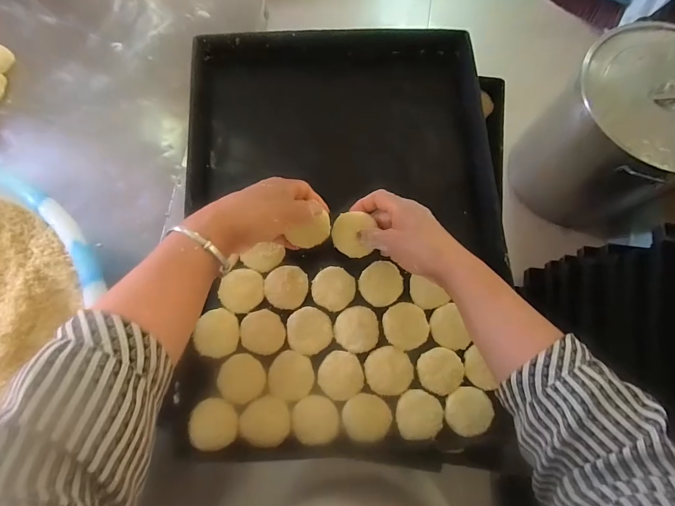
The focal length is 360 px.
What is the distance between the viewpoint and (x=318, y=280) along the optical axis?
0.476 meters

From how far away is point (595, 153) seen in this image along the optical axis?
113.2cm

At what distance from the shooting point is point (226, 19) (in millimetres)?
587

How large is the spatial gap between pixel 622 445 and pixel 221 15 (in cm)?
73.6

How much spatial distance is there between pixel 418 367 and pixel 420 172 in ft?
0.906

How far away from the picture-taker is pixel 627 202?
119.7cm

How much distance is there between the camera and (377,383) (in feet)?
1.453

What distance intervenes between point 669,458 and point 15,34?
0.946m

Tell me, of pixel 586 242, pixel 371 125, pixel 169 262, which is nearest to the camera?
pixel 169 262

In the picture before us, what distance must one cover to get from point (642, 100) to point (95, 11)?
127.7 centimetres

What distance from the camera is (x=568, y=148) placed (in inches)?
46.80

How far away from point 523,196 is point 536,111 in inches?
15.68

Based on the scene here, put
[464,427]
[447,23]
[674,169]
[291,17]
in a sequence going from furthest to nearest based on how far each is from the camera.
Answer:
[291,17] → [447,23] → [674,169] → [464,427]

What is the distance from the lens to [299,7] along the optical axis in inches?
70.76

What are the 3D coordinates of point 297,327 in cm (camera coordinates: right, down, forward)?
(-5.0, 9.4, 45.9)

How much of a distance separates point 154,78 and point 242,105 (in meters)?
0.144

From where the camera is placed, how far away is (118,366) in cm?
25.2

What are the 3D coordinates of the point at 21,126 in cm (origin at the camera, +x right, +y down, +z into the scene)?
(-46.4, -18.6, 53.4)

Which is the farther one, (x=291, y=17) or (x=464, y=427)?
(x=291, y=17)

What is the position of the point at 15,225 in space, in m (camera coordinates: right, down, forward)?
(-0.361, -0.030, 0.408)

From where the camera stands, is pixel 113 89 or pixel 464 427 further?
pixel 113 89

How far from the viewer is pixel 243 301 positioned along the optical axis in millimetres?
473

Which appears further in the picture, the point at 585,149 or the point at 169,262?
the point at 585,149
